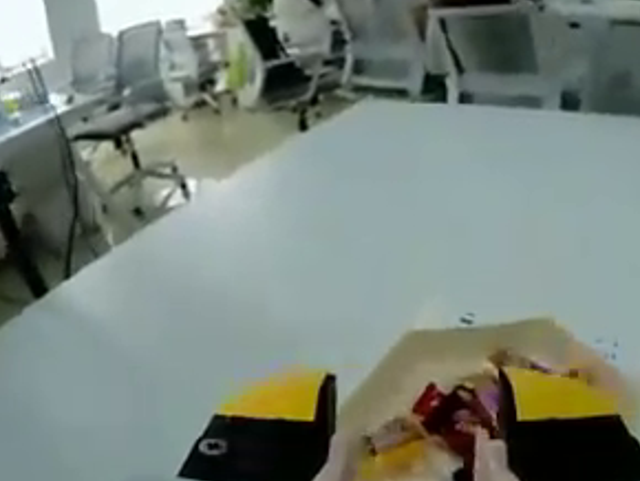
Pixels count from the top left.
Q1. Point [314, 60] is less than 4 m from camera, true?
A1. Yes.

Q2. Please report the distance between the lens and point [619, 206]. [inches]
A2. 19.2 in.

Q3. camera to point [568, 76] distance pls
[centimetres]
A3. 153.7 cm.

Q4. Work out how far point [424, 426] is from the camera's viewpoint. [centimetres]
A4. 29.1 cm.

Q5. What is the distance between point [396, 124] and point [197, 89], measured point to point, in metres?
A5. 3.753 m.

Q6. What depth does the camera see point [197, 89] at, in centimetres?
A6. 418.1 cm.

